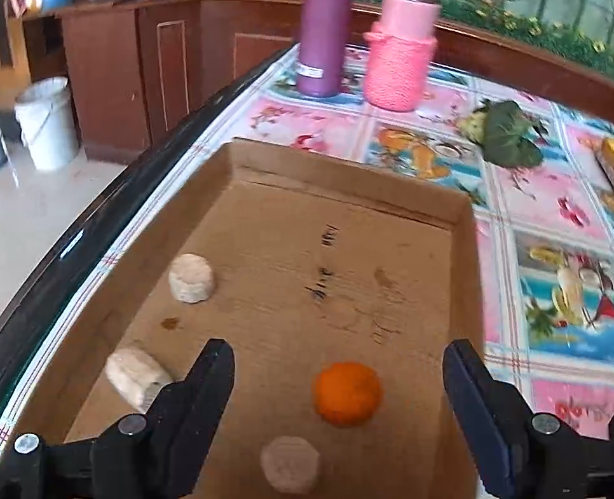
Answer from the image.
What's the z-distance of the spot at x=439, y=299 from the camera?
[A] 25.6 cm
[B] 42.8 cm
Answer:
[A] 25.6 cm
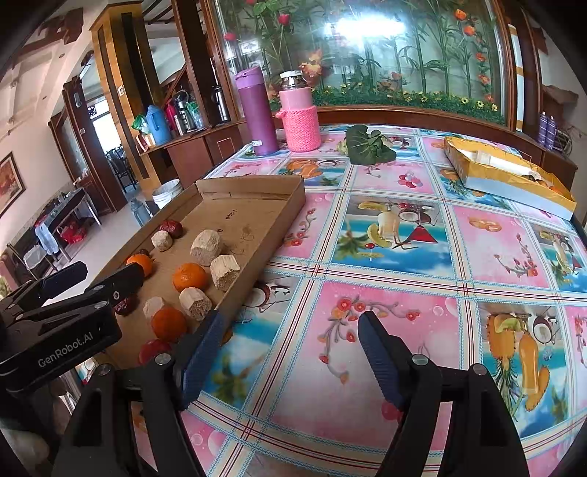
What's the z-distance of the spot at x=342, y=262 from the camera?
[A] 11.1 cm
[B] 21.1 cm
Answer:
[B] 21.1 cm
